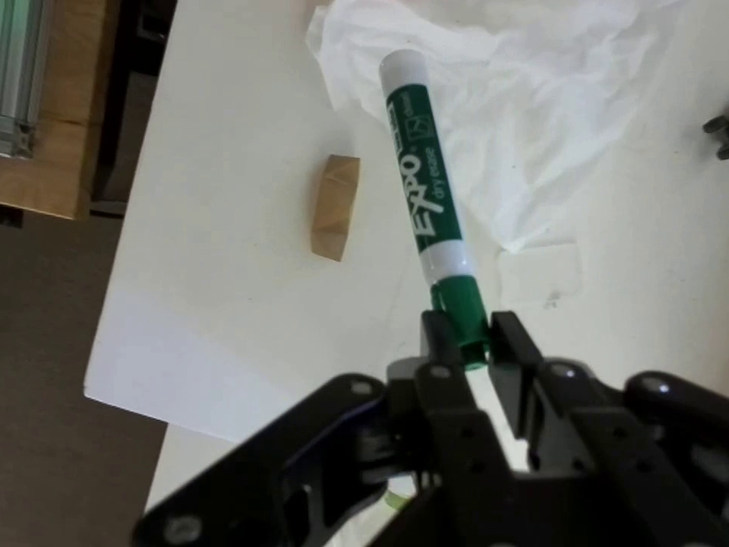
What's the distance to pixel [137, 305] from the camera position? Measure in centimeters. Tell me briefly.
Pixel [137, 305] lies at roughly 36.6 centimeters from the camera.
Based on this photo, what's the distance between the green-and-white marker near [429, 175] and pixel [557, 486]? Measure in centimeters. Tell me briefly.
The green-and-white marker near [429, 175] and pixel [557, 486] sit about 12.1 centimeters from each other.
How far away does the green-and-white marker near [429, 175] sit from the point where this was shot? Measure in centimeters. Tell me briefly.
In this image, the depth of the green-and-white marker near [429, 175] is roughly 19.2 centimeters.
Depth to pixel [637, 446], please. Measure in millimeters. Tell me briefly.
From the viewpoint of this photo, pixel [637, 446] is 93 millimeters away.
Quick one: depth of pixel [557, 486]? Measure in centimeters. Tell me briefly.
Pixel [557, 486] sits 9.3 centimeters from the camera.
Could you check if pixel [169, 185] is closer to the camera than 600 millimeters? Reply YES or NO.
YES
